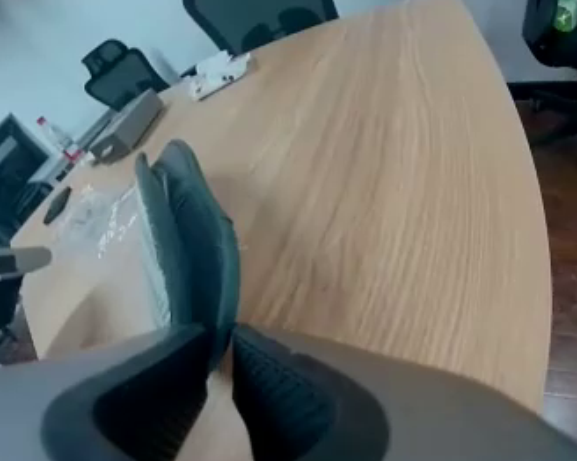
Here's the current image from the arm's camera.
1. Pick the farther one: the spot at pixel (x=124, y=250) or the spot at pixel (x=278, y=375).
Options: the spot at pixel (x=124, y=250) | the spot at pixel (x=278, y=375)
the spot at pixel (x=124, y=250)
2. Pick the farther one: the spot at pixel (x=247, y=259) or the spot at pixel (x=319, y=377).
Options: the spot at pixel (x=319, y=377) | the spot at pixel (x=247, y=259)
the spot at pixel (x=247, y=259)
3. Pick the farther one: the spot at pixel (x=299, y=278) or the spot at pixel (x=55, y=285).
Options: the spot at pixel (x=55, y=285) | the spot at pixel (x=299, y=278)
the spot at pixel (x=55, y=285)
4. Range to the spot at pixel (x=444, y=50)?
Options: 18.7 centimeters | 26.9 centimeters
26.9 centimeters
